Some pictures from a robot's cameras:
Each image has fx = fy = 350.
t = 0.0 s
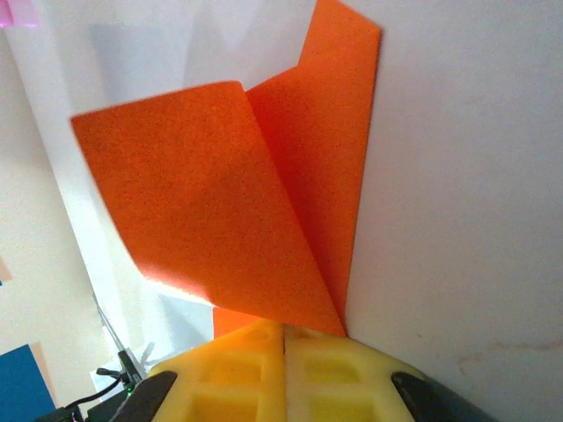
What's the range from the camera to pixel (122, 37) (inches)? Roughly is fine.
5 inches.
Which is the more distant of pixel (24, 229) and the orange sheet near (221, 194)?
Pixel (24, 229).
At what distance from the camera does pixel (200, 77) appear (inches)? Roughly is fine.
4 inches.
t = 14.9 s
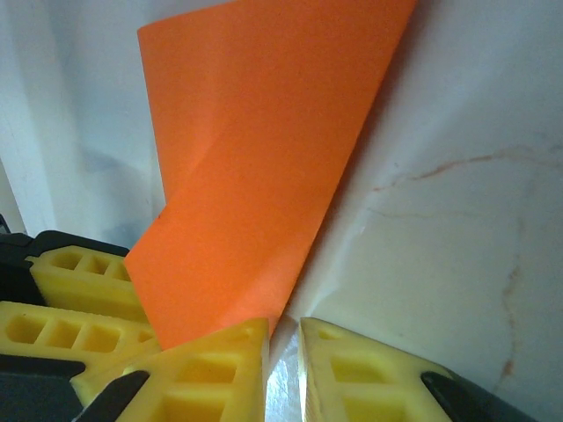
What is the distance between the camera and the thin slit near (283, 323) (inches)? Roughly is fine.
4 inches.
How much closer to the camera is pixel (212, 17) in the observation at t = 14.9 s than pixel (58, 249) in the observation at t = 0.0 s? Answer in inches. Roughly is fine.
22 inches.
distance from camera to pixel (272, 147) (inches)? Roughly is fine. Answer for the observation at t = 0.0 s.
3 inches.
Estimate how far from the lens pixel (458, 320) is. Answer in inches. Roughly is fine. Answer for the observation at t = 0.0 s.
2 inches.
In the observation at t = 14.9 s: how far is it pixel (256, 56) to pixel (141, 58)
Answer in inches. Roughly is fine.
2 inches.
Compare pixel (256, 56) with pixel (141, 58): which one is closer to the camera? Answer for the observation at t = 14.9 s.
Pixel (256, 56).
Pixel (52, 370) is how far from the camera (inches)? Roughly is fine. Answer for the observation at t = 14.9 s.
4 inches.
